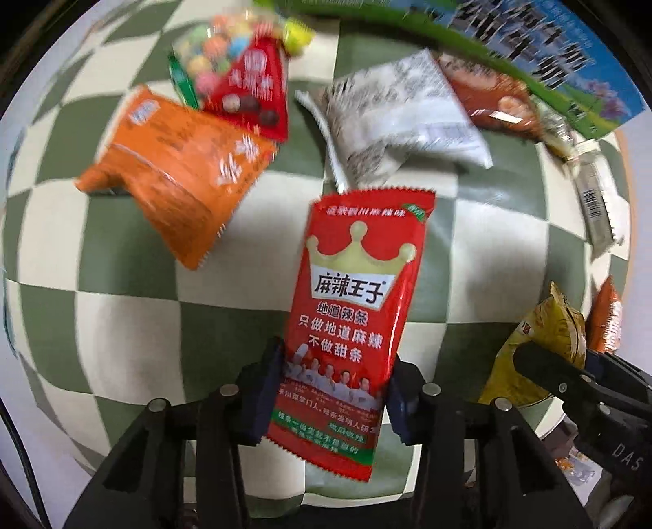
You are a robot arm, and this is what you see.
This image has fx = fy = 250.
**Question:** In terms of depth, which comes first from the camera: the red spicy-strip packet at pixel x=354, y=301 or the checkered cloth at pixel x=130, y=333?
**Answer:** the red spicy-strip packet

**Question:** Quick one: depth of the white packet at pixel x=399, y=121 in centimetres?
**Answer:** approx. 12.1 cm

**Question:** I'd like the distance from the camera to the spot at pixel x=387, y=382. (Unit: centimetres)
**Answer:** approx. 9.3 cm

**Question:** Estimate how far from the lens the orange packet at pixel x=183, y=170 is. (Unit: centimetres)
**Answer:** approx. 12.0 cm

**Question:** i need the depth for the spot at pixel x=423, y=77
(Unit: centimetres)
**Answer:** approx. 11.5 cm

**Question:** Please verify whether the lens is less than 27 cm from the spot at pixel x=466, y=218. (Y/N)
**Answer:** Y

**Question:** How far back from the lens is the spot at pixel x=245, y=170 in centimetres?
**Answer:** approx. 13.0 cm

